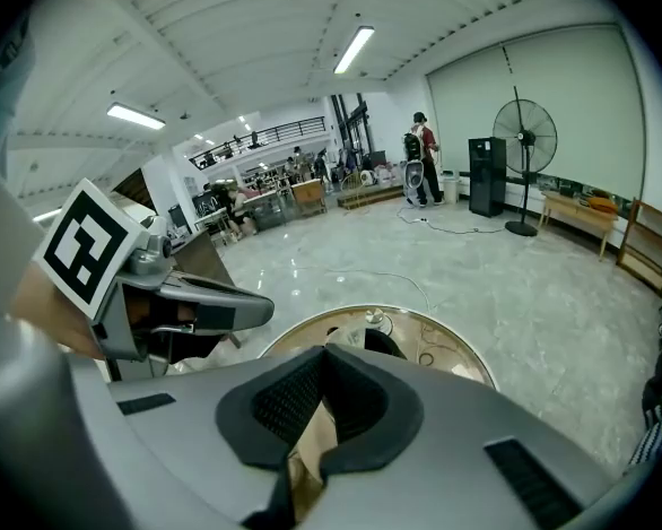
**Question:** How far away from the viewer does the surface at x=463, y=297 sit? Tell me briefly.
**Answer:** Around 0.95 meters.

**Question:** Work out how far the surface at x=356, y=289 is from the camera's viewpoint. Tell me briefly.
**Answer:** Depth: 1.31 meters.

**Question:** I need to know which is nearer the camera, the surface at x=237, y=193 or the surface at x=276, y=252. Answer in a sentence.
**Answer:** It's the surface at x=276, y=252.

